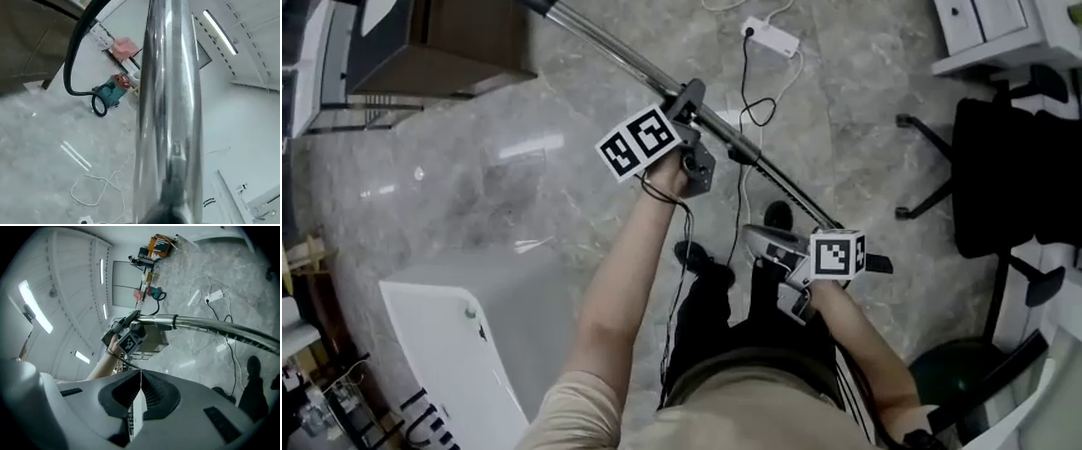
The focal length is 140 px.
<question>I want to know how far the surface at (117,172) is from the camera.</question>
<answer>The surface at (117,172) sits 1.21 metres from the camera.</answer>
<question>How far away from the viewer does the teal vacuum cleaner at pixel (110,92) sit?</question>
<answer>In this image, the depth of the teal vacuum cleaner at pixel (110,92) is roughly 2.01 metres.</answer>
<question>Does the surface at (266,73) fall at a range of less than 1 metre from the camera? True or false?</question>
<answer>false</answer>
